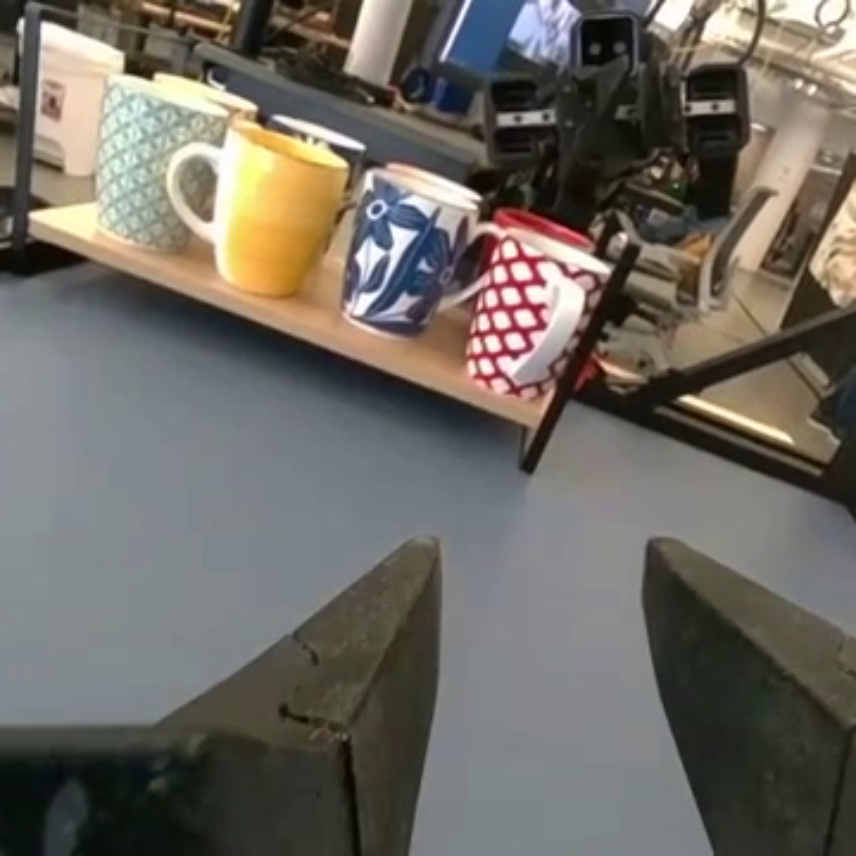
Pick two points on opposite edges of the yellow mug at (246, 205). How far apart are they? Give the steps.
Physical span ~ 11.4 cm
Edges: (168, 180), (328, 233)
Span in the image = sqrt((328 - 168)**2 + (233 - 180)**2) = 169 px
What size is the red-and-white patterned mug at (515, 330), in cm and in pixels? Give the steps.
Physical span ~ 10.8 cm
Edges: (489, 385), (558, 242)
Span in the image = sqrt((558 - 489)**2 + (385 - 242)**2) = 159 px
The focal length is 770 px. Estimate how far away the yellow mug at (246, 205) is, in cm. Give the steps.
Distance = focal length * physical span / span in the image = 770 * 11.4 / 169 = 51.9 cm
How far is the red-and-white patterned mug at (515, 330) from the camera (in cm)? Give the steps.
Distance = focal length * physical span / span in the image = 770 * 10.8 / 159 = 52.3 cm
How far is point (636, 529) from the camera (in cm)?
52.5
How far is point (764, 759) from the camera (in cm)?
7.2
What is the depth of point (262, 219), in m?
0.527
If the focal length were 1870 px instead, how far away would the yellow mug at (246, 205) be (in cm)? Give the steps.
Distance = focal length * physical span / span in the image = 1870 * 11.4 / 169 = 126.1 cm
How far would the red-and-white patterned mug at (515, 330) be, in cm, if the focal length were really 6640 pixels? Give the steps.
Distance = focal length * physical span / span in the image = 6640 * 10.8 / 159 = 451.0 cm
